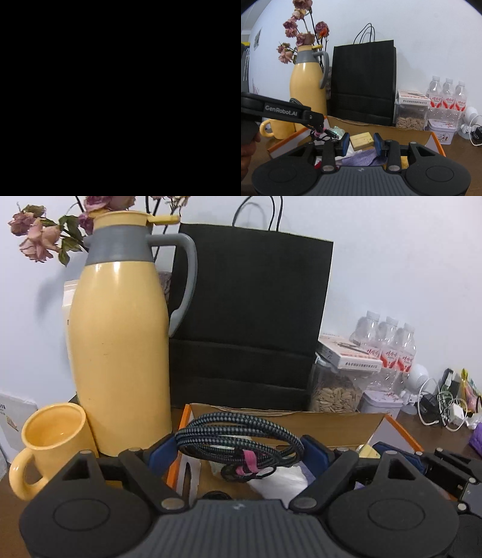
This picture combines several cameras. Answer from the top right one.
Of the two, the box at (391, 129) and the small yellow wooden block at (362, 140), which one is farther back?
The box.
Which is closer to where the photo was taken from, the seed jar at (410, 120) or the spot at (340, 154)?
The spot at (340, 154).
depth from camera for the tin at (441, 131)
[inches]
11.6 in.
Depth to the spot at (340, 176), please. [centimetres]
4.9 cm.
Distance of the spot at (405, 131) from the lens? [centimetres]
27.7 cm.
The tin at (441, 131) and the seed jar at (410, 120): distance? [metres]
0.118 m.
